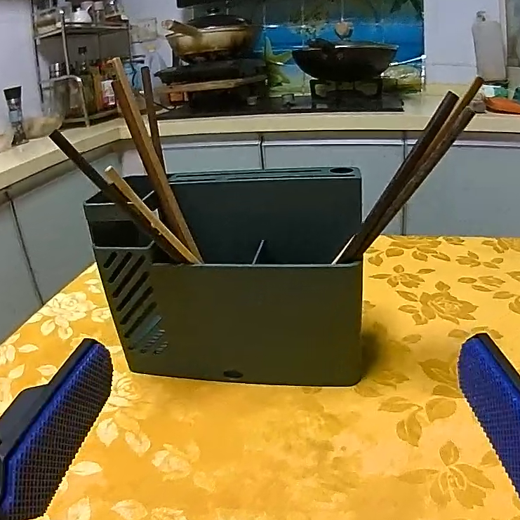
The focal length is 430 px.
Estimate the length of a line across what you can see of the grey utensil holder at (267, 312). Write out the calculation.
Physical span ≈ 17.6 cm
Opposite edges: (222, 171), (225, 381)
Span in pixels = √((225 - 222)² + (381 - 171)²) = 210 px
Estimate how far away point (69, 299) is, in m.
0.494
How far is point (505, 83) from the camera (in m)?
1.307
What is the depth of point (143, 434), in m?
0.295
